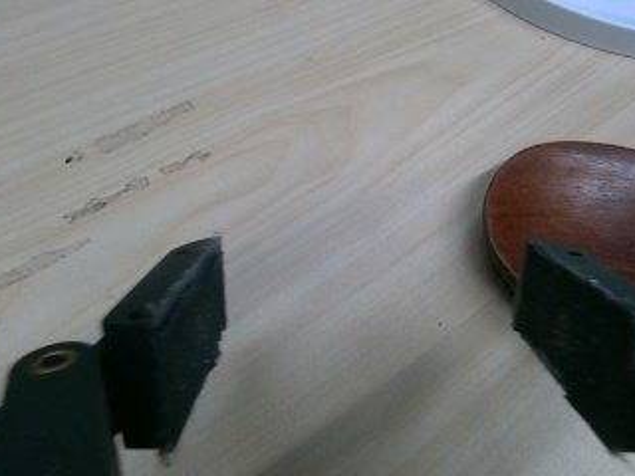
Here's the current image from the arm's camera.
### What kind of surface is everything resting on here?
A light wood-grain tabletop

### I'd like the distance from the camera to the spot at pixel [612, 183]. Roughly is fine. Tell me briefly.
Around 144 millimetres.

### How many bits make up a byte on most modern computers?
Eight bits

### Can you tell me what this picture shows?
A gripper's two dark jaws are over a pale wood-grain surface, with a rounded reddish-brown wooden object at the right and part of a pale, curved-edged item in the top right corner.

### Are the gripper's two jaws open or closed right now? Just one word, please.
Open

